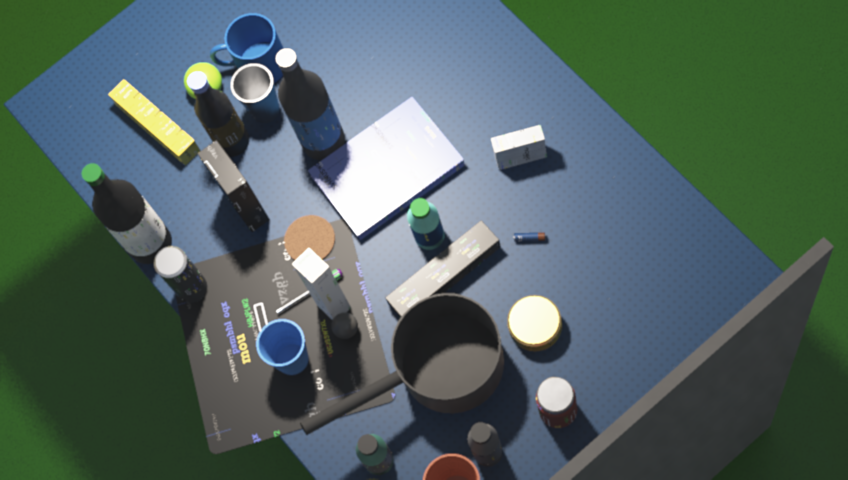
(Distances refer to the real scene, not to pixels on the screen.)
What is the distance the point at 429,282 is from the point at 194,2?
0.708 metres

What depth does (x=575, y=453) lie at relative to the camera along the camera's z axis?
2335 mm

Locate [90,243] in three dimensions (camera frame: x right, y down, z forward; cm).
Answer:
(-77.6, 0.8, 352.1)

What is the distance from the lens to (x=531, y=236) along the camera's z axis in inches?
96.71

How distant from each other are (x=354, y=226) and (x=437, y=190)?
0.153m

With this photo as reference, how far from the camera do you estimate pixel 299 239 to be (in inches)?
99.02

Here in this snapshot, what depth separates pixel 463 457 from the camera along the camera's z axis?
2.269 metres

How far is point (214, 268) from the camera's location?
2521mm

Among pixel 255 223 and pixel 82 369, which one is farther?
pixel 82 369

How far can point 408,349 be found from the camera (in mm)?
2425

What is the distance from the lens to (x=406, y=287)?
243.1cm

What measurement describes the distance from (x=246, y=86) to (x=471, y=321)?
0.563 meters

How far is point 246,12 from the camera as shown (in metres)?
2.691

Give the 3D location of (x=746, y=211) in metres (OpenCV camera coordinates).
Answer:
(0.713, -0.063, 3.345)

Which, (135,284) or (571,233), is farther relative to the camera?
(135,284)

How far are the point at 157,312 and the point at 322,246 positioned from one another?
104.2cm

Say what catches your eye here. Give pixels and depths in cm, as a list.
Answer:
- battery (529, 237): 245.7 cm
- box (321, 284): 230.6 cm

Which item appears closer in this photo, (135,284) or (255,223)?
(255,223)
